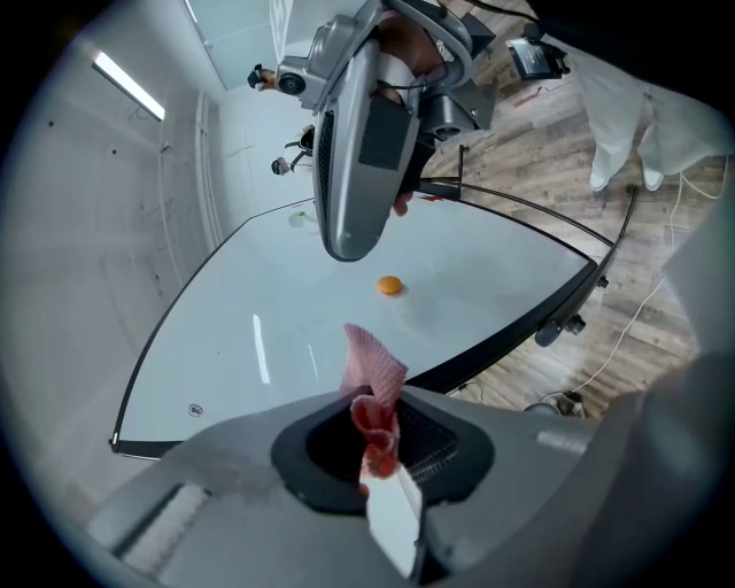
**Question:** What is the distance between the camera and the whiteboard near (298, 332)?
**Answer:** 18.0 cm

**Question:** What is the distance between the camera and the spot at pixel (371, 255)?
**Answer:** 28.7 cm

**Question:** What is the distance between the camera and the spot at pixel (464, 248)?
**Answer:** 27.5 cm

